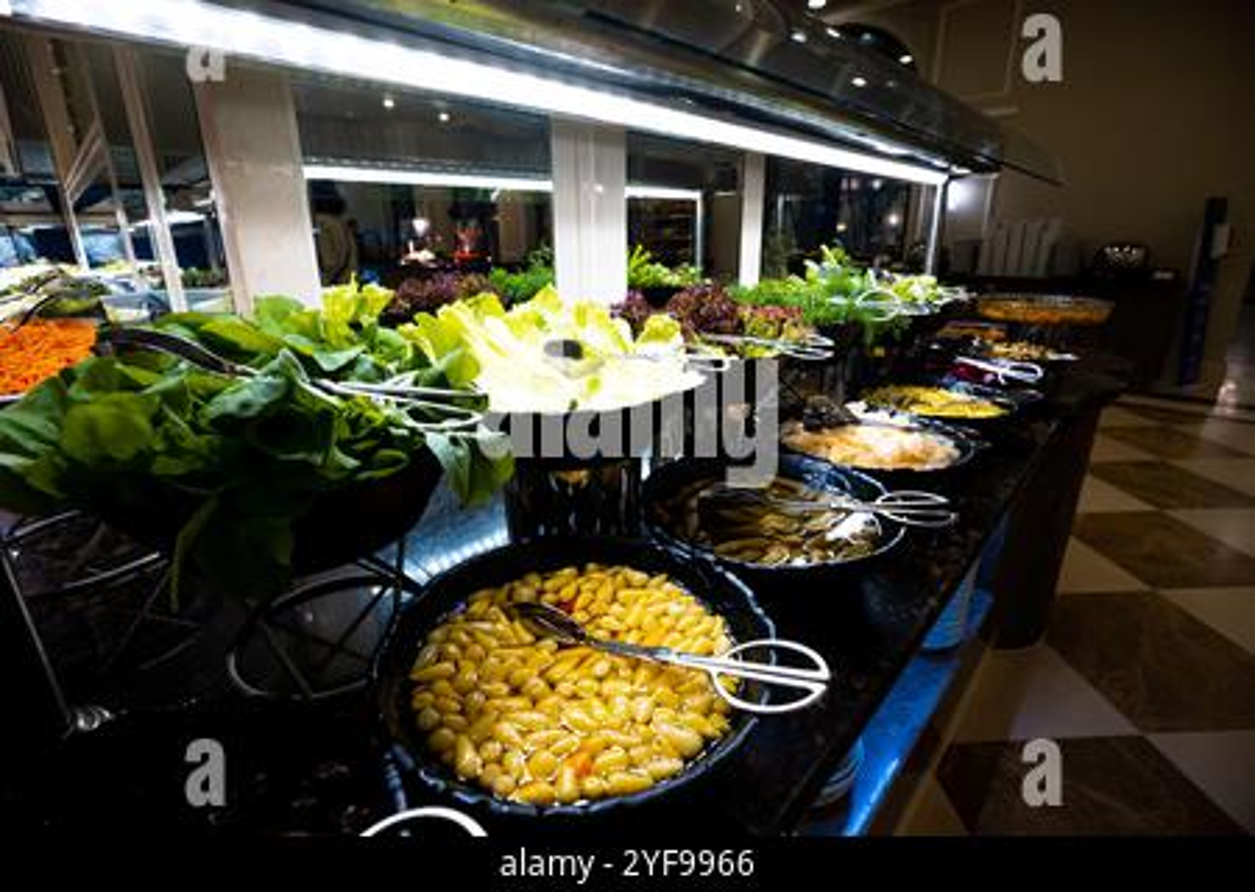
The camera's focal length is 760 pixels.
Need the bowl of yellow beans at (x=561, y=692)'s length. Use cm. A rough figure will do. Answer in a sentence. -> The maximum extent of the bowl of yellow beans at (x=561, y=692) is roughly 28 centimetres.
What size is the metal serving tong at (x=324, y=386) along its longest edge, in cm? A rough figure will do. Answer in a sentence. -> At full length, the metal serving tong at (x=324, y=386) measures close to 30 centimetres.
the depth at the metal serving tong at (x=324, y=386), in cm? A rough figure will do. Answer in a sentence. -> The metal serving tong at (x=324, y=386) sits 54 centimetres from the camera.
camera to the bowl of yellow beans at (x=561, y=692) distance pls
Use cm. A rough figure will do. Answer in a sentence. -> The distance between the camera and the bowl of yellow beans at (x=561, y=692) comes out to 56 centimetres.
